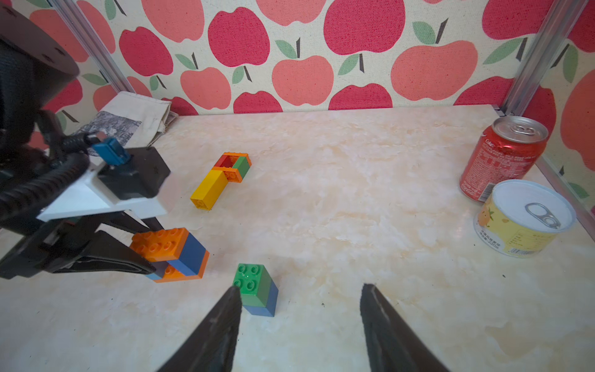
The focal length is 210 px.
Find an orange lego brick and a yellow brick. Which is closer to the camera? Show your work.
Orange lego brick: at (160, 245), depth ≈ 22.3 cm
Yellow brick: at (213, 183), depth ≈ 42.4 cm
Compare the depths: 22.3 < 42.4
Answer: orange lego brick
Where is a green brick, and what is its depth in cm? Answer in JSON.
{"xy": [253, 278], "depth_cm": 23.8}
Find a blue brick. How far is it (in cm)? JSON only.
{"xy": [189, 262], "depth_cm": 23.7}
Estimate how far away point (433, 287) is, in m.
0.269
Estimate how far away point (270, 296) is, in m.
0.264
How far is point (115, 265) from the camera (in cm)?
20.6
